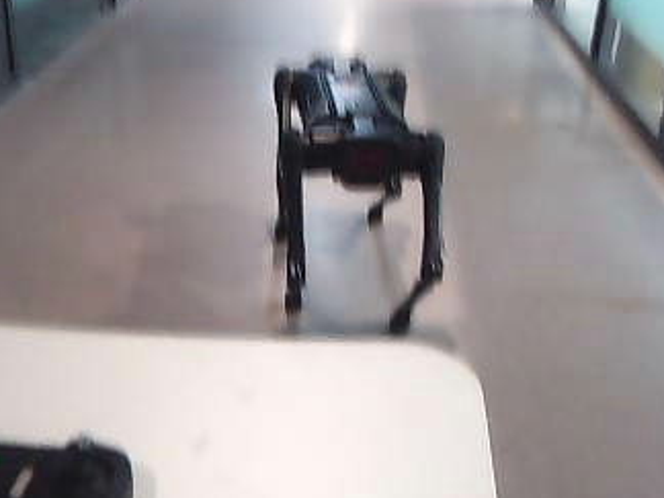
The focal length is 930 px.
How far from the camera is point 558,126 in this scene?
3294mm

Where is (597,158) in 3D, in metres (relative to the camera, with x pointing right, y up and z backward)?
(0.832, 0.282, -3.031)

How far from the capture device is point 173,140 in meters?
2.988

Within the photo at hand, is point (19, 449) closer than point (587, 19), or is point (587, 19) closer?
point (19, 449)

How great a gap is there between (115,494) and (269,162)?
2465mm

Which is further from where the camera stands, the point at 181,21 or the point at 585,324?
the point at 181,21

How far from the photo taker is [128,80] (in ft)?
11.587

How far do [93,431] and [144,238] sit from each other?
1.850 m

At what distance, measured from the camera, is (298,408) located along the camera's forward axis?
1.764 ft

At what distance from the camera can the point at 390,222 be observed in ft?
8.192

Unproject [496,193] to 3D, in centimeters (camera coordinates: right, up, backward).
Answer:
(46.9, 15.7, -271.8)

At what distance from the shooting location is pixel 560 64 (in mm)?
4032

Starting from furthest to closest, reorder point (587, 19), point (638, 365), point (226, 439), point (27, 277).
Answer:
point (587, 19), point (27, 277), point (638, 365), point (226, 439)

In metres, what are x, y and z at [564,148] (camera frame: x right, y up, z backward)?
(0.747, 0.323, -3.098)

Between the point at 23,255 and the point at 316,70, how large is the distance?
2.714 feet

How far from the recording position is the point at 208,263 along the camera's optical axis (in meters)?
2.222

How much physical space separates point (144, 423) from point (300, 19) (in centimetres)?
421.0

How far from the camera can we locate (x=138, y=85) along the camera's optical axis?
3.509 m

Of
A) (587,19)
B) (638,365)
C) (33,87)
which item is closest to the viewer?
(638,365)

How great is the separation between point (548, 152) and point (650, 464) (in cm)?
158.0

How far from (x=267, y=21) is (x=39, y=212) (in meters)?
2.328

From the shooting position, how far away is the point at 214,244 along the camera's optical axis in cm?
230.6

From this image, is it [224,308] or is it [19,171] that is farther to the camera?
[19,171]
